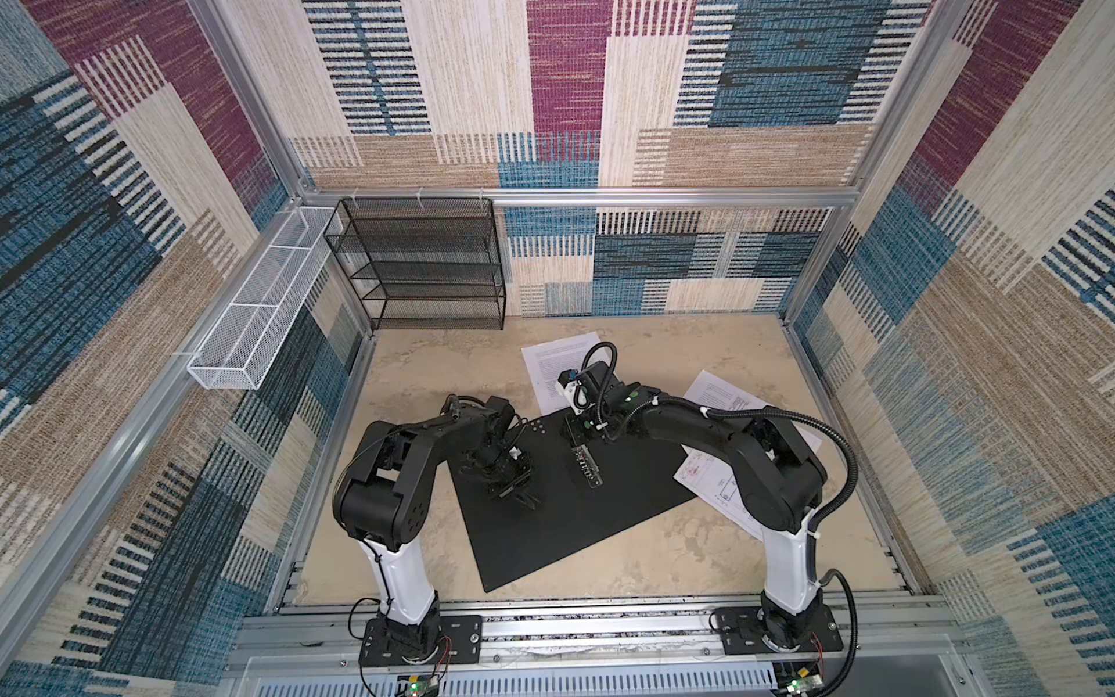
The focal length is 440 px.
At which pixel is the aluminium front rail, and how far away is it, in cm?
(515, 637), 76.1 cm
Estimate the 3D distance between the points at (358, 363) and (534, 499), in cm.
66.5
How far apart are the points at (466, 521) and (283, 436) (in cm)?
41.0
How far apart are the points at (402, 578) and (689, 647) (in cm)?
49.9
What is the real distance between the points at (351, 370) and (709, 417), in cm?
97.3
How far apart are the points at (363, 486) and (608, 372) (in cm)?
42.4
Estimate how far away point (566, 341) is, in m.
1.20
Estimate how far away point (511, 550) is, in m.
0.84
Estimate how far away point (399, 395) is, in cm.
108.4
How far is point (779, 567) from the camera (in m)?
0.61
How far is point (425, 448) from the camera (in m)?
0.52
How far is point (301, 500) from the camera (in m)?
0.95
